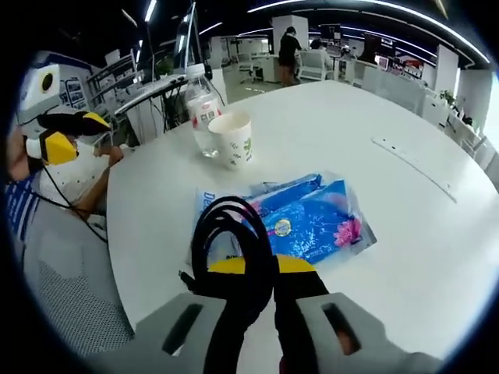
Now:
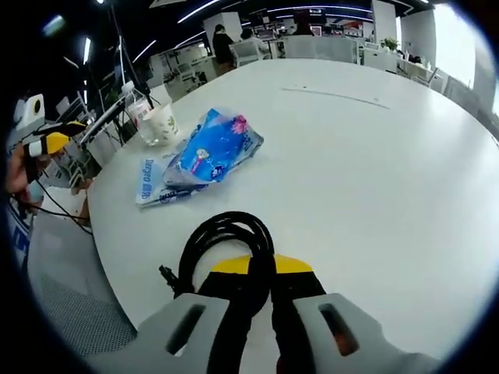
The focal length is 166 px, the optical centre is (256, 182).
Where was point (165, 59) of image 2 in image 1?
[226, 44]
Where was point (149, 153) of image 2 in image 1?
[202, 166]
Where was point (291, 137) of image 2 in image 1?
[386, 230]
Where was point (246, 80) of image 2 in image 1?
[327, 106]
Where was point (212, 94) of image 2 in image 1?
[288, 110]
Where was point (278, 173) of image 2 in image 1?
[370, 279]
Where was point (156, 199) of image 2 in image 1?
hidden
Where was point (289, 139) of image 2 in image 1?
[384, 233]
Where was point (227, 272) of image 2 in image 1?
on the gripper
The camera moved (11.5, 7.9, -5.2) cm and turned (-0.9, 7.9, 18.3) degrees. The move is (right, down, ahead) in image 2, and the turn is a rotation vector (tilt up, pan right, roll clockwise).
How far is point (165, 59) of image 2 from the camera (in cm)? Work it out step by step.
In image 1: (226, 44)
Lens distortion: too large to triangulate
Depth ≈ 337.1 cm
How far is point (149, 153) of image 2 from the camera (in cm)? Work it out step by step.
In image 1: (202, 166)
Lens distortion: too large to triangulate
Depth ≈ 33.4 cm
